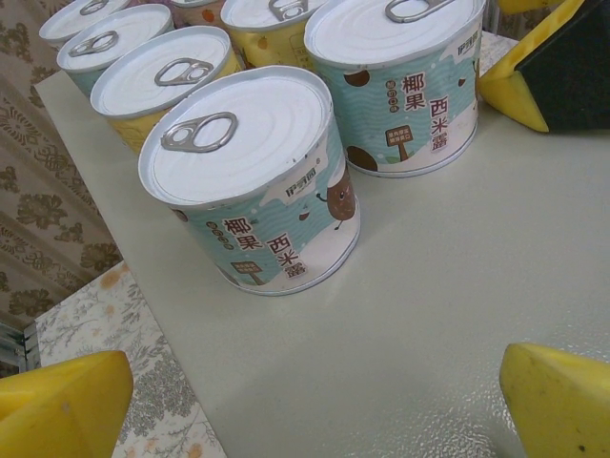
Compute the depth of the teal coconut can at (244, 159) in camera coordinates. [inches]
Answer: It's about 4.9 in away.
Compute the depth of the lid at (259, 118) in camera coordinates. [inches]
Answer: It's about 5.4 in away.
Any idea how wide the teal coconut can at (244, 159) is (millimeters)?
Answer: I'd estimate 64 mm.
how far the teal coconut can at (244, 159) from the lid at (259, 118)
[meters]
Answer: Somewhere around 0.021 m.
